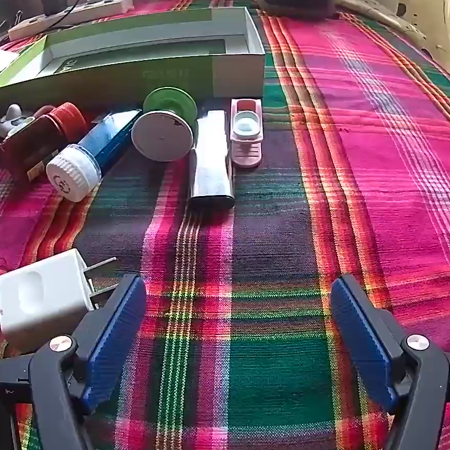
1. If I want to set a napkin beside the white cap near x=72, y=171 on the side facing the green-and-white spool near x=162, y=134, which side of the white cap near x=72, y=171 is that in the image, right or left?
right
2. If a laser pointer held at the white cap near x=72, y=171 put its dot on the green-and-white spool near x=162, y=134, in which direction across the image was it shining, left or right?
right
